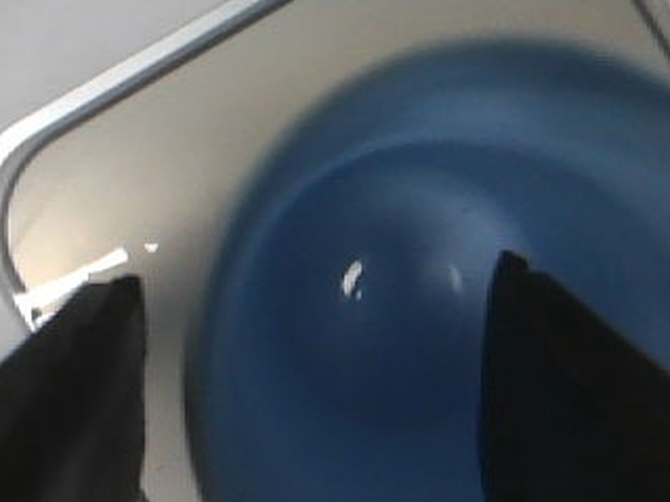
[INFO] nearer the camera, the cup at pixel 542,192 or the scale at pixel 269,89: the cup
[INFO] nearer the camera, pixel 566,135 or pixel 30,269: pixel 566,135
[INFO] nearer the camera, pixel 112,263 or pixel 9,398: pixel 9,398
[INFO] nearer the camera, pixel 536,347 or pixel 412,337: pixel 536,347
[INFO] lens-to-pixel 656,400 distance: 9.2 centimetres
